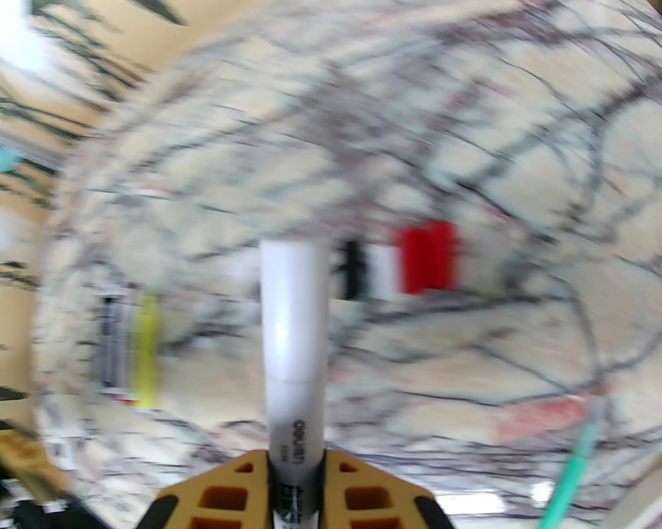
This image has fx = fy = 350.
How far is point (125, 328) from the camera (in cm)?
32.8
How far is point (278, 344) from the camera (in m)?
0.07
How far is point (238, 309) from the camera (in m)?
0.27
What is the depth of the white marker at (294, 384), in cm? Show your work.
Real size ~ 1.3 cm
Endpoints: (265, 384), (325, 384)
Size in pixels = 325 - 265 = 60 px
Distance from the camera = focal length * real size / size in pixels = 350 * 1.3 / 60 = 7.6 cm
